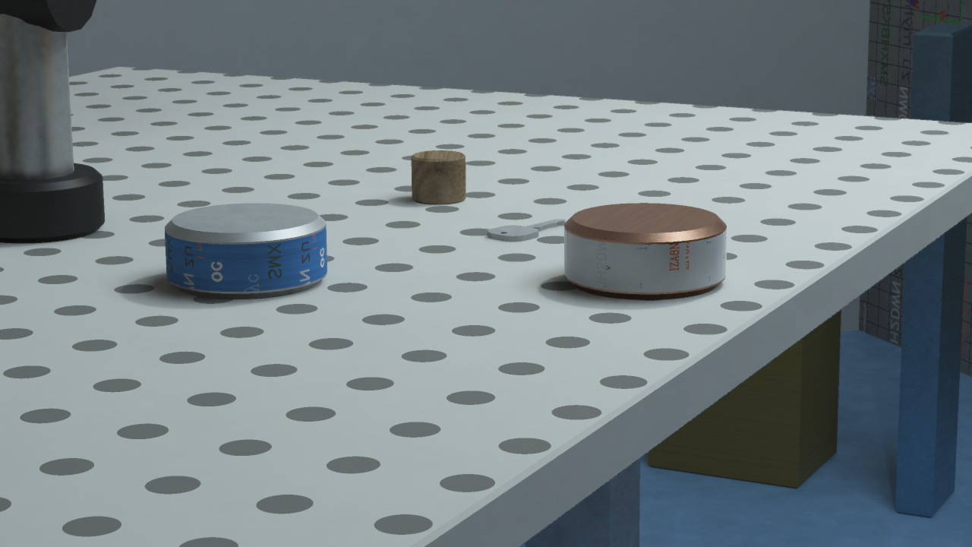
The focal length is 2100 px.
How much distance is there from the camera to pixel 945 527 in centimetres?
326.6

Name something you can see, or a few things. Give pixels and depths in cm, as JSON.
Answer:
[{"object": "can", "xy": [645, 251], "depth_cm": 106.5}, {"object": "key", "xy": [522, 231], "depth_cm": 122.3}]

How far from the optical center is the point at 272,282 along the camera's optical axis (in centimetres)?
108.1

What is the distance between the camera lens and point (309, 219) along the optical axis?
43.60 inches

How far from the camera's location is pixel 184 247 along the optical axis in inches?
42.68

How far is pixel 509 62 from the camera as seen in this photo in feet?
13.01

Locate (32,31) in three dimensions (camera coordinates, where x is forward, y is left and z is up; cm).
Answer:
(120.4, 26.0, 13.8)

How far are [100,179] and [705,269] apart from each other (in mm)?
382

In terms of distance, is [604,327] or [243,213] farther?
[243,213]

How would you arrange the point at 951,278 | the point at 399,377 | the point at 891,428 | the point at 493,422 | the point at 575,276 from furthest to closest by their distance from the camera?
the point at 891,428 → the point at 951,278 → the point at 575,276 → the point at 399,377 → the point at 493,422

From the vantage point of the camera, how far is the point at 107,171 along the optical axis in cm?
143.8

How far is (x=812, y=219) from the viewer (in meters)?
1.26

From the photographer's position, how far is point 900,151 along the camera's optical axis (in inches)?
58.54

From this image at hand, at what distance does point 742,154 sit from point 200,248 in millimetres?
524

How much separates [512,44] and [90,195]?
9.094 ft

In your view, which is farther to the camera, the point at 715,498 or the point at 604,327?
the point at 715,498

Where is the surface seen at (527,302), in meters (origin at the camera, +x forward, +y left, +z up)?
(1.072, -0.021, -0.015)

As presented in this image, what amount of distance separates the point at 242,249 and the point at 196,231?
1.10 inches
